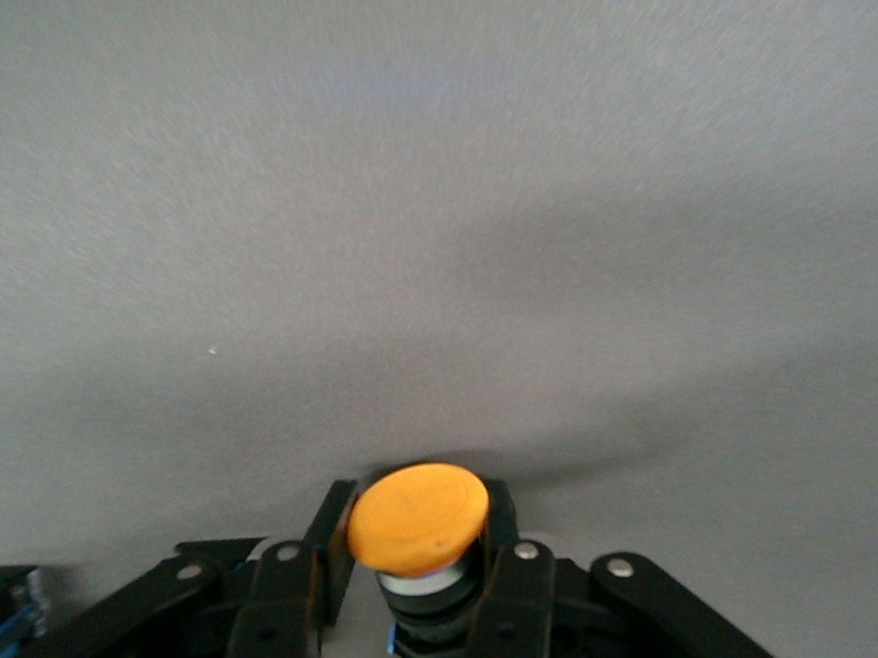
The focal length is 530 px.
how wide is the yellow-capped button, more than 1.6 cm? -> Yes
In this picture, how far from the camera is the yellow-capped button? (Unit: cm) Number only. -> 14.3
